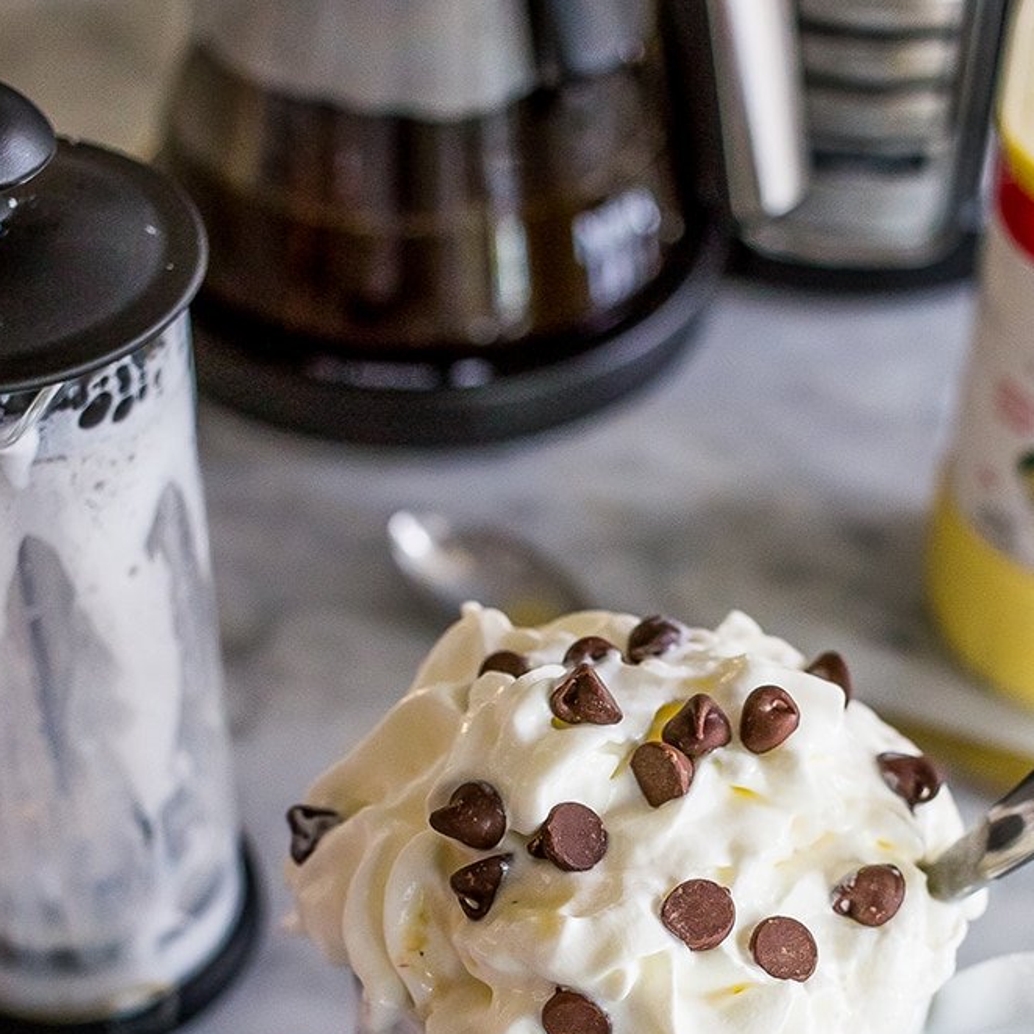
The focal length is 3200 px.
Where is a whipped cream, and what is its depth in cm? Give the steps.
Location: (613, 911)
Endpoints: (289, 867), (961, 936)
Size in the image = √((961 − 289)² + (936 − 867)²) = 676 px
Actual size ≈ 9.3 cm
Depth = focal length × actual size / size in the image = 3200 × 9.3 / 676 = 44.0 cm
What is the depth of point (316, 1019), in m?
0.566
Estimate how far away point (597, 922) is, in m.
0.435
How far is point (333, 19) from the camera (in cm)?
61.2
